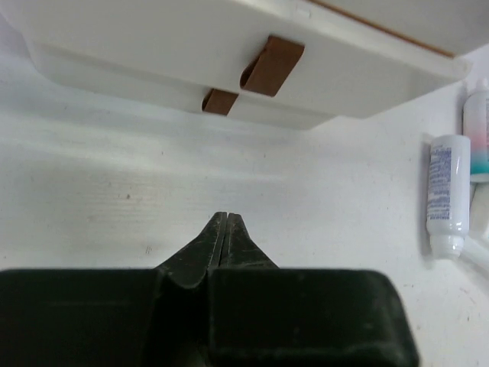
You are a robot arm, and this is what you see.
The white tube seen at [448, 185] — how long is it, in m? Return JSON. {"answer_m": 0.154}
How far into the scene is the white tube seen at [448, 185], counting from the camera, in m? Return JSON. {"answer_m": 0.364}
